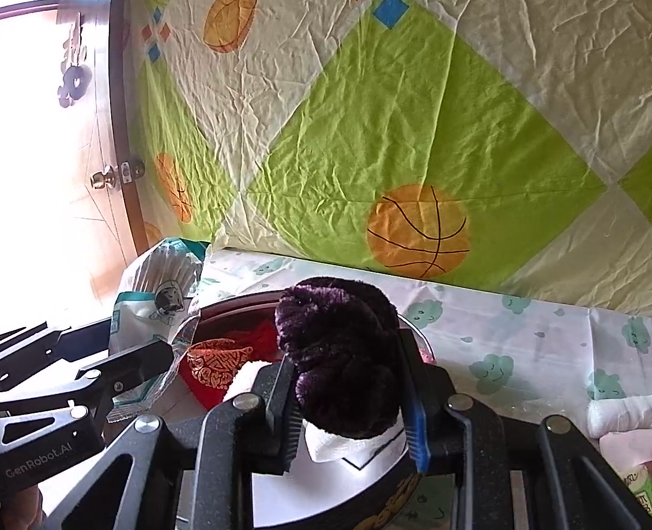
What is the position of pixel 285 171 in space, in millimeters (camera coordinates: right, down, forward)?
(-65, -146, 506)

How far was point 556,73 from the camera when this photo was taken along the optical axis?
24.6 centimetres

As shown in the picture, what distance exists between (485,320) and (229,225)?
0.50 metres

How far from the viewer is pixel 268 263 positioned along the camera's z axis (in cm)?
62.1

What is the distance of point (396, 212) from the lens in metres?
0.43

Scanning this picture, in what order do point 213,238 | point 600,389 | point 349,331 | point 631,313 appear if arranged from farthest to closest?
point 213,238 → point 631,313 → point 600,389 → point 349,331

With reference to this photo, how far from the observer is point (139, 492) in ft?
0.15

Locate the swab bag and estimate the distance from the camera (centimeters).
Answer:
(151,290), 18.0 centimeters

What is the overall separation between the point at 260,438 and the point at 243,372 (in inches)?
7.63

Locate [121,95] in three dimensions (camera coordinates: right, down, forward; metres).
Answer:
(-0.548, -0.433, 0.671)

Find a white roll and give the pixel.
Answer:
[627,413]

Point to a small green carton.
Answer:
(649, 497)

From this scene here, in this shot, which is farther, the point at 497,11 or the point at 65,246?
the point at 65,246

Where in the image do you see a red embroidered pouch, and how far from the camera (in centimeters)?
[215, 361], 29.3 centimeters

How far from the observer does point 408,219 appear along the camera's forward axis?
42.8cm

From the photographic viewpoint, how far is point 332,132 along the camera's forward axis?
0.43 meters

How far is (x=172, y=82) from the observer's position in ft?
1.90

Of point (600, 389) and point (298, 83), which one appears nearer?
point (600, 389)

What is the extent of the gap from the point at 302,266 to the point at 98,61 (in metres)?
0.83

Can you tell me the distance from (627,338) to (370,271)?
39.0 centimetres

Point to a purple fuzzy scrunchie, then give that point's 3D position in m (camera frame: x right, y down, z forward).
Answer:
(341, 356), at (0.004, 0.025, 0.088)

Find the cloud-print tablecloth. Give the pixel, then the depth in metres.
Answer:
(535,339), 0.317 metres

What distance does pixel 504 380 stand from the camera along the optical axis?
0.28m
